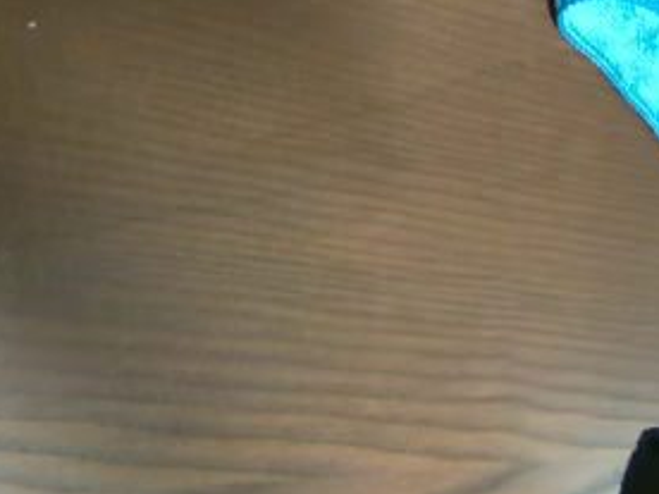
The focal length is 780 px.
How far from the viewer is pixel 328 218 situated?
9.97 inches

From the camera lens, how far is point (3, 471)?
20.7 centimetres

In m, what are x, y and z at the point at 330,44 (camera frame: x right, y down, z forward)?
(0.000, -0.065, 0.246)

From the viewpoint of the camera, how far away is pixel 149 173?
219 mm

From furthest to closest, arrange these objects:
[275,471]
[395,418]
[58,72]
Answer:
[395,418], [275,471], [58,72]

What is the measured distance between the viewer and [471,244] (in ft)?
0.940

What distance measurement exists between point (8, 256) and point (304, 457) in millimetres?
116

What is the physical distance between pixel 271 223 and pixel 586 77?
14.7cm

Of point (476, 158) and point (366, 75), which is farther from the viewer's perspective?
point (476, 158)

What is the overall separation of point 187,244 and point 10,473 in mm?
79

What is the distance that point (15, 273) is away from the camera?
20.3 centimetres

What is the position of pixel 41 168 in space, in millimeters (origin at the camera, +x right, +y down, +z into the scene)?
(-78, -21, 203)

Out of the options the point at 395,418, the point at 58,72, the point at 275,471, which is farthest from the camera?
the point at 395,418

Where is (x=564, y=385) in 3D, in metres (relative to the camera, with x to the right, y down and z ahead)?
(0.092, 0.054, 0.320)

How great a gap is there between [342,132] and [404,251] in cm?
4.8

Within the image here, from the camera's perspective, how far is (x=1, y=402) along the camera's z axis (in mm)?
205

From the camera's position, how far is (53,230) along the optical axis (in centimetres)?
20.7

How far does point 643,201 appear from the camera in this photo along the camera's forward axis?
0.332 m

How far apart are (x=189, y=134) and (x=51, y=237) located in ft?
0.163

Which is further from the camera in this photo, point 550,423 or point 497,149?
point 550,423

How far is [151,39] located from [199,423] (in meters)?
0.115

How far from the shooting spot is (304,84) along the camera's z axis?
242 millimetres

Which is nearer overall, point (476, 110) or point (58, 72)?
point (58, 72)
